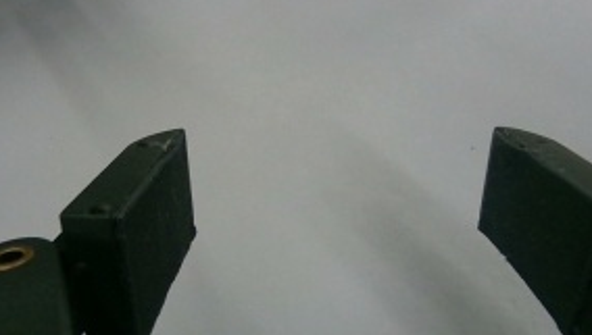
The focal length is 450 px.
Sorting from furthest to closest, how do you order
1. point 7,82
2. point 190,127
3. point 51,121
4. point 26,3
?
point 26,3 → point 7,82 → point 51,121 → point 190,127

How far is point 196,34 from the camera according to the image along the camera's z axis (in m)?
0.247

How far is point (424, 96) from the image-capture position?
17.9 centimetres

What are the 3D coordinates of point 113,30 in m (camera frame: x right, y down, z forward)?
(-0.110, -0.083, 0.276)

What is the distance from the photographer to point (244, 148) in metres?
0.194

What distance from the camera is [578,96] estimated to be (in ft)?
0.516

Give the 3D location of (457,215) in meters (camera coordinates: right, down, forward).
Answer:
(0.054, 0.016, 0.149)

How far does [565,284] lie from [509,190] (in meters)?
0.023

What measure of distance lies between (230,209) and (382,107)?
73 mm

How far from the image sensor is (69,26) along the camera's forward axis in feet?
0.969

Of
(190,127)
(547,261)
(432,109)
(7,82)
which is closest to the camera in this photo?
(547,261)

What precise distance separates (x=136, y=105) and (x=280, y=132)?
3.39 inches

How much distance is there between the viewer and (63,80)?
0.872 feet

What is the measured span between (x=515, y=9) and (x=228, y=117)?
131mm

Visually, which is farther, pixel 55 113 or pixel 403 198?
pixel 55 113

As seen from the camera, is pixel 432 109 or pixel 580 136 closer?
pixel 580 136

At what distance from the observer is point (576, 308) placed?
74mm

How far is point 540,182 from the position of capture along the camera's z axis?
0.083 metres

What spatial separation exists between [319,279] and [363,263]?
0.016m

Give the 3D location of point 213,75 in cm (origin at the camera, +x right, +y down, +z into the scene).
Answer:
(-4.0, -4.5, 22.5)

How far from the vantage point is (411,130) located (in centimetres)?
17.3

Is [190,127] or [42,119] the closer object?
[190,127]

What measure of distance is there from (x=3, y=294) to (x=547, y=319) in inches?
5.09
